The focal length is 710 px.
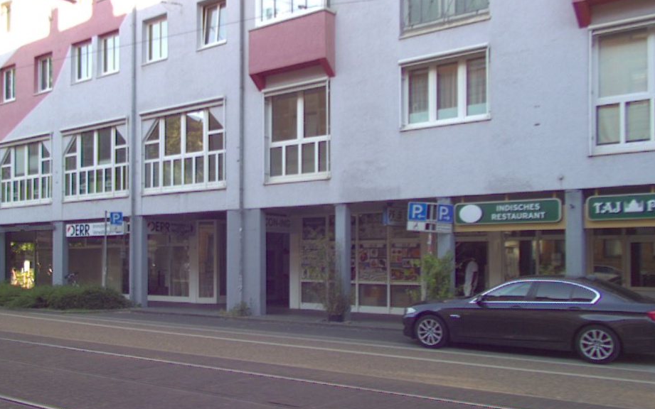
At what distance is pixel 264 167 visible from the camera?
67.3 ft

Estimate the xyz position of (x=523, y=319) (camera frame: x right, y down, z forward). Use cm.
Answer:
(346, 205, 1371)

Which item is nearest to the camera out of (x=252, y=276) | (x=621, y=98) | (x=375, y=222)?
(x=621, y=98)

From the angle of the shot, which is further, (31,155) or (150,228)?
(31,155)

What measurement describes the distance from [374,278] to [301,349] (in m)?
8.17

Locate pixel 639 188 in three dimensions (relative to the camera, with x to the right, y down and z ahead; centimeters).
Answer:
(612, -27, 1574)

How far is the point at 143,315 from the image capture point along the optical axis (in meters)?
21.7

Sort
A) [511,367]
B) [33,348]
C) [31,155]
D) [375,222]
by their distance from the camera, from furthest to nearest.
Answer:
1. [31,155]
2. [375,222]
3. [511,367]
4. [33,348]

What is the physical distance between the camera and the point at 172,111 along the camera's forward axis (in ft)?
73.3

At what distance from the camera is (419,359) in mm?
12881

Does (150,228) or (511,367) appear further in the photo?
(150,228)

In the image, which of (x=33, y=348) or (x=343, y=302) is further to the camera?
(x=343, y=302)

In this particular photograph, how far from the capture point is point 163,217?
2244 cm

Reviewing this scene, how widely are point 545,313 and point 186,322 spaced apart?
10764mm

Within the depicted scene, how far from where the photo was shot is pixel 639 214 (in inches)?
611

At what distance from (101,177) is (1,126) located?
648cm

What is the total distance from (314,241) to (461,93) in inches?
285

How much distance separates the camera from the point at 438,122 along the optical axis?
17963mm

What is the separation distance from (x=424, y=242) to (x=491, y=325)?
7.15m

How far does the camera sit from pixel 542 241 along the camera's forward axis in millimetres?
19389

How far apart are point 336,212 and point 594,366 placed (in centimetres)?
780

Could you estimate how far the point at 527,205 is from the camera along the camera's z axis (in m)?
16.6

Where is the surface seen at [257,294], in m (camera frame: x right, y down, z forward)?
(-2.04, 2.50, 20.30)
